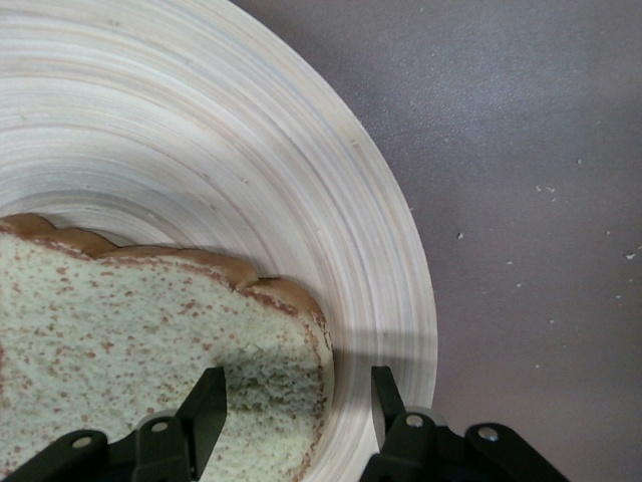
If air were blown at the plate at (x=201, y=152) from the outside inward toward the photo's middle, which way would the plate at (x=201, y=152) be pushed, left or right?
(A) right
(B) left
A
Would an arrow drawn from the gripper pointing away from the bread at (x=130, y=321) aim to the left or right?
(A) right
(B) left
A
